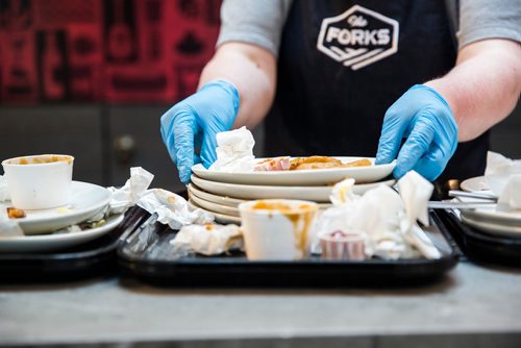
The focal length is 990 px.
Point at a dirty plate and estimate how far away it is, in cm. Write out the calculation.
Position in the image: (300, 174)
Edges: (196, 174), (392, 170)
Apparent span = √((392 - 196)² + (174 - 170)²) = 196 px
True span ≈ 25.3 cm
Distance = focal length × true span / apparent span = 990 × 25.3 / 196 = 127.8 cm
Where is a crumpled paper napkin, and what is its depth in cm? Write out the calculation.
Position in the image: (382, 218)
Edges: (322, 213), (427, 221)
Apparent span = √((427 - 322)² + (221 - 213)²) = 105 px
True span ≈ 12.9 cm
Distance = focal length × true span / apparent span = 990 × 12.9 / 105 = 121.6 cm
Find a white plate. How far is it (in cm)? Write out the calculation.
Position in the image: (275, 190)
Edges: (192, 181), (392, 183)
Apparent span = √((392 - 192)² + (183 - 181)²) = 200 px
True span ≈ 25.9 cm
Distance = focal length × true span / apparent span = 990 × 25.9 / 200 = 128.2 cm
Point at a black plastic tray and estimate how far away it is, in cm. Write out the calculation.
Position in the image: (240, 270)
Edges: (118, 257), (452, 267)
Apparent span = √((452 - 118)² + (267 - 257)²) = 334 px
True span ≈ 38.7 cm
Distance = focal length × true span / apparent span = 990 × 38.7 / 334 = 114.7 cm
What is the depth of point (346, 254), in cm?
117.2
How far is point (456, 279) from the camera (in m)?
1.178
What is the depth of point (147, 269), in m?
1.151
